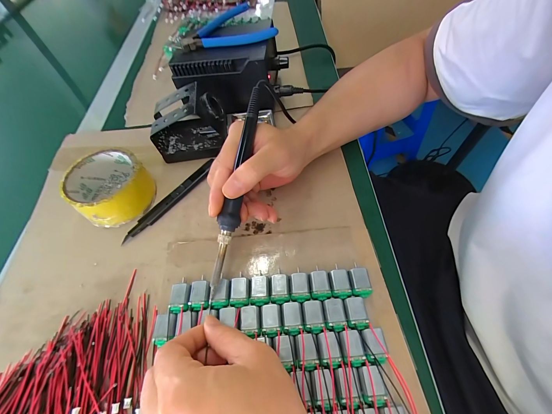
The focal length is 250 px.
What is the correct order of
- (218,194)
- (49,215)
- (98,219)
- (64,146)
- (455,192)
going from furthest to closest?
(455,192), (64,146), (49,215), (98,219), (218,194)

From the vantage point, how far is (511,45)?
23.1 cm

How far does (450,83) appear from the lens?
0.951 feet

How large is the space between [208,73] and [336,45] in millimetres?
476

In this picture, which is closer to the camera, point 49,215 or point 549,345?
point 549,345

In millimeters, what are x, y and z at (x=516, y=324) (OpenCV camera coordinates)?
(256, 125, 269)

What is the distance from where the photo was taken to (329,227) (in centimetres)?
28.9

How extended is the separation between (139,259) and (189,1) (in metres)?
0.65

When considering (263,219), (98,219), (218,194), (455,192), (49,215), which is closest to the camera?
(218,194)

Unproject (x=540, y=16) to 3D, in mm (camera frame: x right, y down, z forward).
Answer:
(215, -155, 205)

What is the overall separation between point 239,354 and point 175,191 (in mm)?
213

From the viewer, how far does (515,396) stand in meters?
0.28

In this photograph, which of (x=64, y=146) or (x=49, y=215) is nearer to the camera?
(x=49, y=215)

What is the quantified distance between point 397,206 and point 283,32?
75.1 cm

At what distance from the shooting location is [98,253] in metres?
0.29

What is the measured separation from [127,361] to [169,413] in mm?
129

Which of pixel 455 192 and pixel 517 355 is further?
pixel 455 192

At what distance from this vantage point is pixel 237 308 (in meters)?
0.24

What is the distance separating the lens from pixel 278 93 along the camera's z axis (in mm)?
379

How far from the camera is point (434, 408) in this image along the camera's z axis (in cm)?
20.2

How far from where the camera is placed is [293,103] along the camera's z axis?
1.285ft

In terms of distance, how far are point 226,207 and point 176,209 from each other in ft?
0.35

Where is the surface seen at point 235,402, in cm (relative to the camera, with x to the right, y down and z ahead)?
(-2.1, 10.4, 13.4)
